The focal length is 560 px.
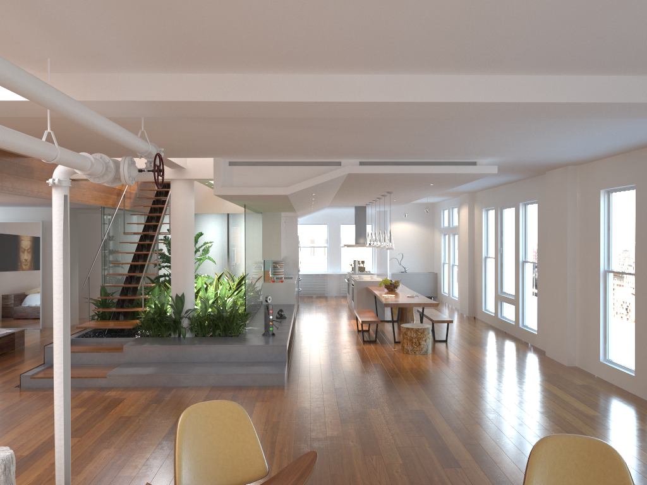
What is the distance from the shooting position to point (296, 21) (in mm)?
2692

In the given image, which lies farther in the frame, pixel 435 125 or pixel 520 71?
pixel 435 125

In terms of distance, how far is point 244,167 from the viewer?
22.4ft

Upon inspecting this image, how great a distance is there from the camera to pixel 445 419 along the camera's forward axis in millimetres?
5407

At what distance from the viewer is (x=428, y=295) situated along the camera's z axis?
15781mm

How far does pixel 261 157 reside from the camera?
666 centimetres

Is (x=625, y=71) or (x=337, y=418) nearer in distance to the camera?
(x=625, y=71)

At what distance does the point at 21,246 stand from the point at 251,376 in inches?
263

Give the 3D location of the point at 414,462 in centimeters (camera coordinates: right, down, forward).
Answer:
(71, 172, 437)

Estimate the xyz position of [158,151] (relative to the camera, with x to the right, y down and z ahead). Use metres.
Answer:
(-1.27, -0.70, 4.32)

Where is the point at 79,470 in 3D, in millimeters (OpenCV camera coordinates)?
(-1839, 1725, 4232)

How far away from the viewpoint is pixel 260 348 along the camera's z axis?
7.22 metres

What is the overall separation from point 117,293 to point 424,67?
26.4 feet

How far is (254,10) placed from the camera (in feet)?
8.39

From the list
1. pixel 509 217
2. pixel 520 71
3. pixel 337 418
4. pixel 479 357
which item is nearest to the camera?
pixel 520 71

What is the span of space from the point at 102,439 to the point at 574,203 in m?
6.36

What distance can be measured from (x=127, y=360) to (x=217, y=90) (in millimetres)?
4762

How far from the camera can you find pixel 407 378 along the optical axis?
6950 millimetres

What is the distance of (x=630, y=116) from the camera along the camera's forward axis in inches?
159

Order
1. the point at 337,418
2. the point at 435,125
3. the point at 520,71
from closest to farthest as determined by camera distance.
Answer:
the point at 520,71
the point at 435,125
the point at 337,418

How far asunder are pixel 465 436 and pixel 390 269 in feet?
37.0

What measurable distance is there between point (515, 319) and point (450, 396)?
419 centimetres

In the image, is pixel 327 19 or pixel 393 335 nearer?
pixel 327 19
